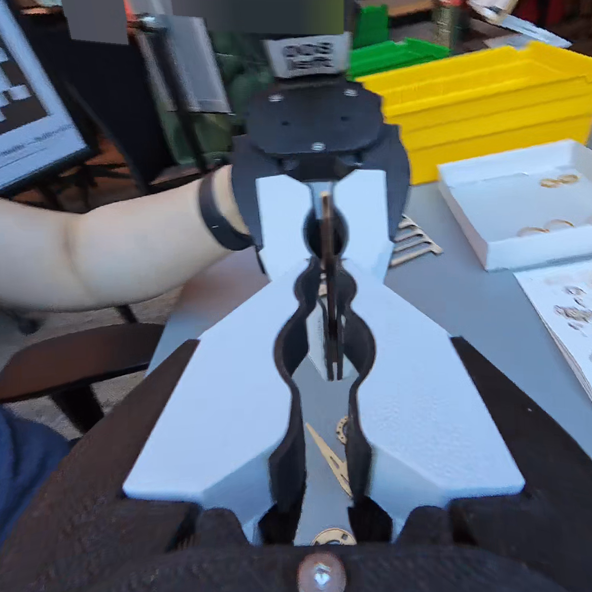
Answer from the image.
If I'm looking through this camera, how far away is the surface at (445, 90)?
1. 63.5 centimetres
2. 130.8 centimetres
1. 63.5 centimetres
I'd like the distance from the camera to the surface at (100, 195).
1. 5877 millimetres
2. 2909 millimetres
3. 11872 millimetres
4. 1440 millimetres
2. 2909 millimetres
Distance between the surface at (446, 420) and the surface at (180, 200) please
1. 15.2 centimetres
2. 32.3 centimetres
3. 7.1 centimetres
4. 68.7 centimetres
2. 32.3 centimetres
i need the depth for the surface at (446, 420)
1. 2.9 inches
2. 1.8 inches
1. 2.9 inches
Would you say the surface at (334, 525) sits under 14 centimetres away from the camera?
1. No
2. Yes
1. No
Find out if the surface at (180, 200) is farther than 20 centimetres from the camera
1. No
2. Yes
2. Yes
